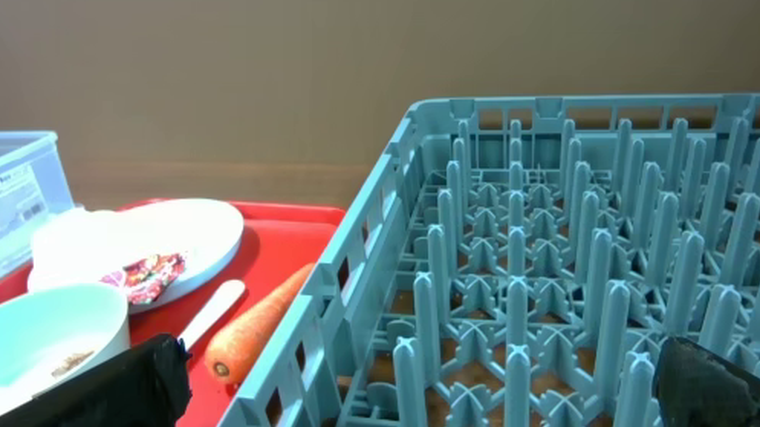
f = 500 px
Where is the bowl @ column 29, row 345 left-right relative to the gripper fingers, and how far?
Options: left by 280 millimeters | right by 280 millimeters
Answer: left by 280 millimeters
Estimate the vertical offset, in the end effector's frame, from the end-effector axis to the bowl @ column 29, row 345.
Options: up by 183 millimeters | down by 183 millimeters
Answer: down by 183 millimeters
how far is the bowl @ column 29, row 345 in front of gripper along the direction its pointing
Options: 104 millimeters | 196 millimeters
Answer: 196 millimeters
